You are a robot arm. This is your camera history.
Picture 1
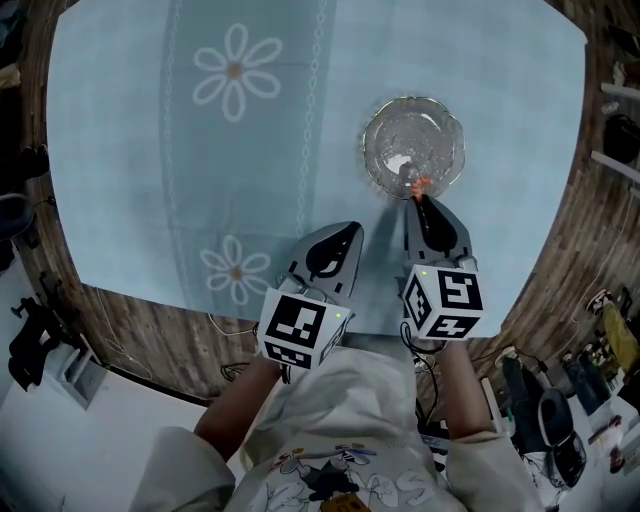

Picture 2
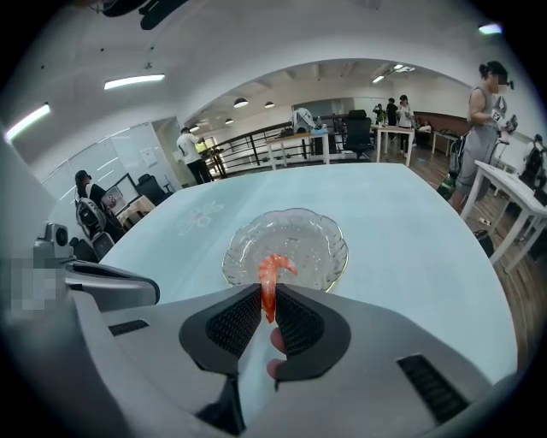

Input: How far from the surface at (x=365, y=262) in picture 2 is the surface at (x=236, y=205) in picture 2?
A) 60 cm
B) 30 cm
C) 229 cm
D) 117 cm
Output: B
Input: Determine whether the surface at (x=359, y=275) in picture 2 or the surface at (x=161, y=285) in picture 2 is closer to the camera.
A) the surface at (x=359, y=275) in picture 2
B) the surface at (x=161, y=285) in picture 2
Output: A
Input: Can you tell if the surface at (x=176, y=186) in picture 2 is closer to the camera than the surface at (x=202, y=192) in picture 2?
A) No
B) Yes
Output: A
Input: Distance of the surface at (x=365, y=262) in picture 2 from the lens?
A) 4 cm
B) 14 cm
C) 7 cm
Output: B
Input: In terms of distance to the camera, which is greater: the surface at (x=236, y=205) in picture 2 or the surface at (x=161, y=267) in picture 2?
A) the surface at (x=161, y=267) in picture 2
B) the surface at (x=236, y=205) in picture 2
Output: B
